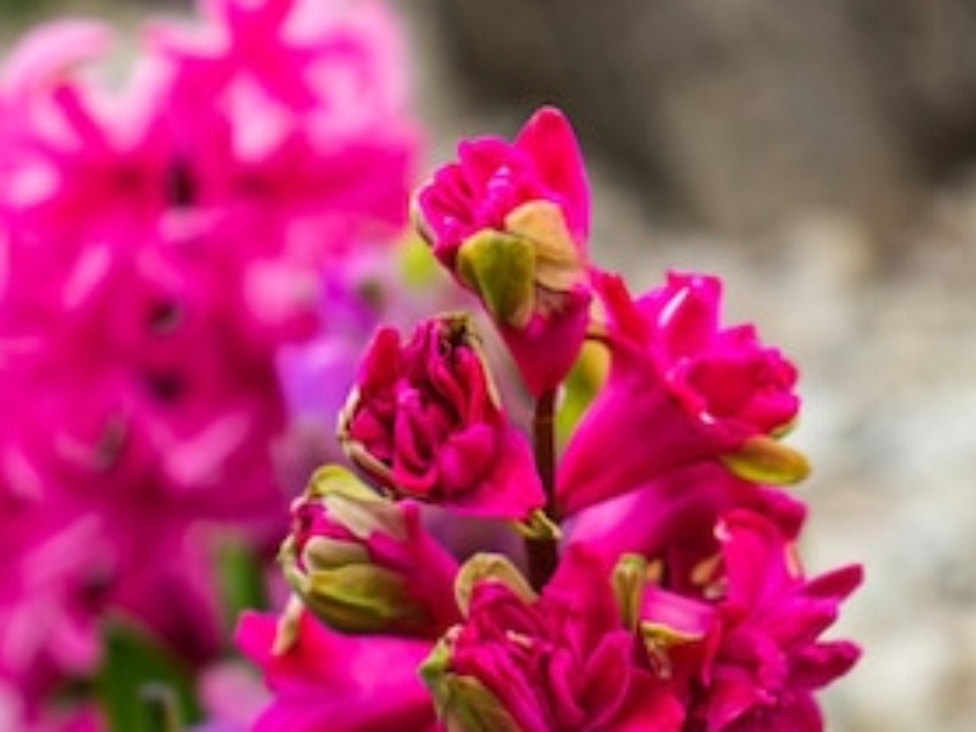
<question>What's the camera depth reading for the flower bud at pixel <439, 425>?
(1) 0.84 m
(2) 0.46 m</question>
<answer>(2) 0.46 m</answer>
